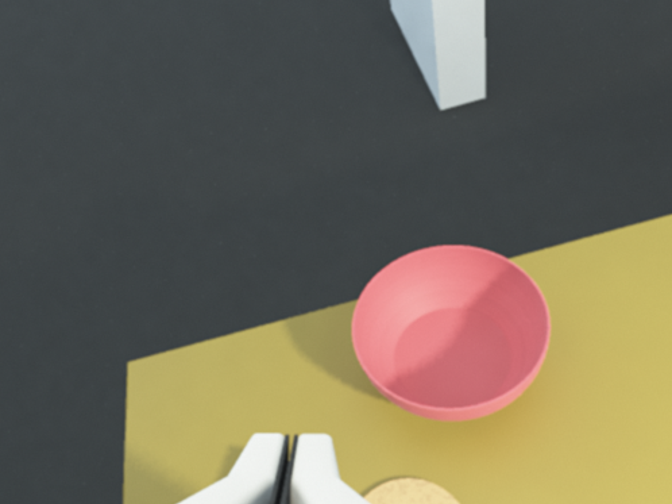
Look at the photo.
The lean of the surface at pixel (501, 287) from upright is 26°.
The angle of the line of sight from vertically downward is 42°.
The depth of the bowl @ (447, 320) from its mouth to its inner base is 0.053m.
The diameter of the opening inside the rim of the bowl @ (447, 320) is 0.147m.
